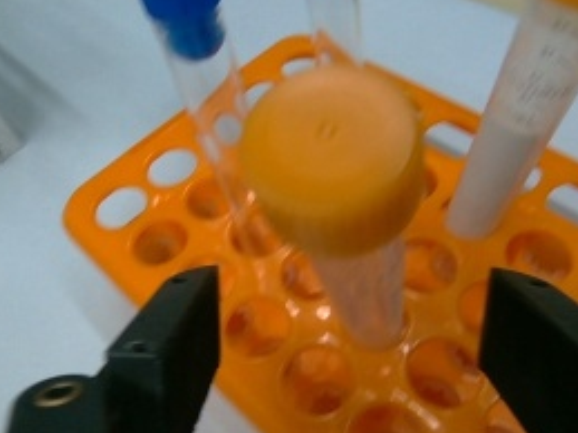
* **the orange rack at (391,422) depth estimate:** 11.7cm
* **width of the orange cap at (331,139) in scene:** 1.9cm
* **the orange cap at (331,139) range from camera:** 5.2cm
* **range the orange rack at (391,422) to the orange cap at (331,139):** 8.5cm
